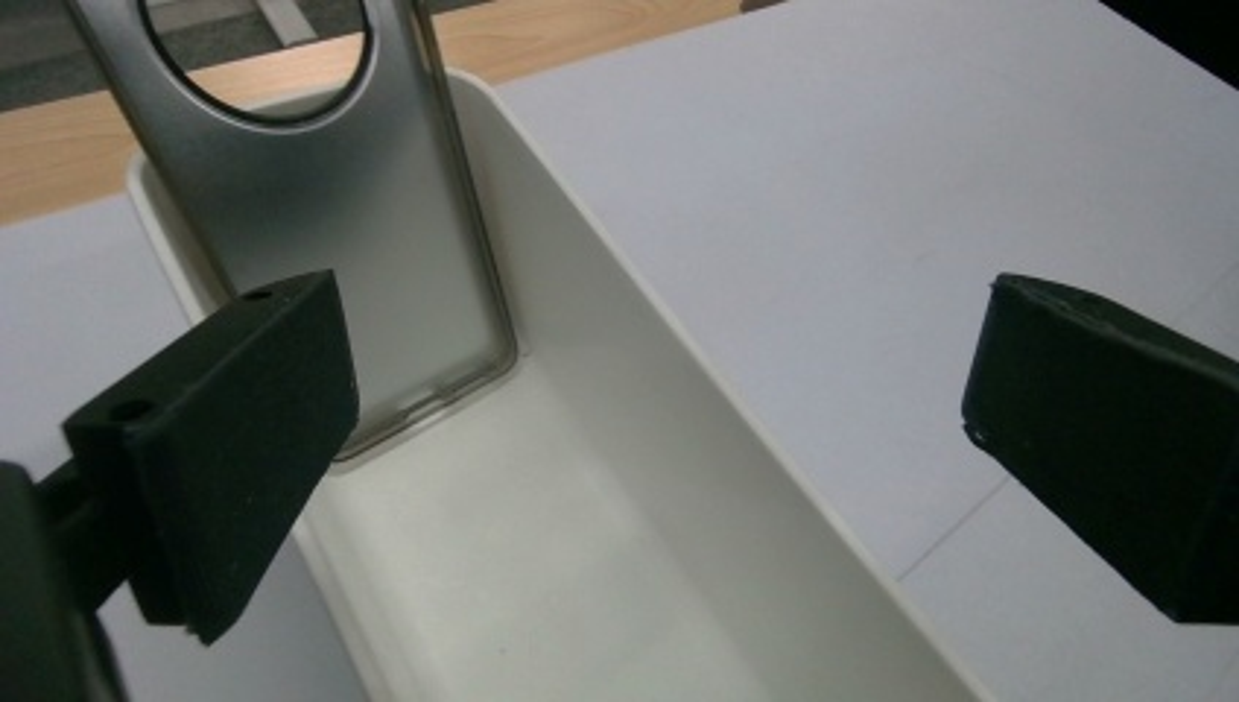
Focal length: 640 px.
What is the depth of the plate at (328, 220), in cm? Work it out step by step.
Real size ≈ 8.0 cm
Edge pixels: (188, 239), (454, 118)
Apparent size = √((454 − 188)² + (239 − 118)²) = 292 px
Depth = focal length × real size ÷ apparent size = 640 × 8.0 ÷ 292 = 17.5 cm
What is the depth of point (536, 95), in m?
0.337
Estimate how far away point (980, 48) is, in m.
0.433
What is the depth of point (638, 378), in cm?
18.0
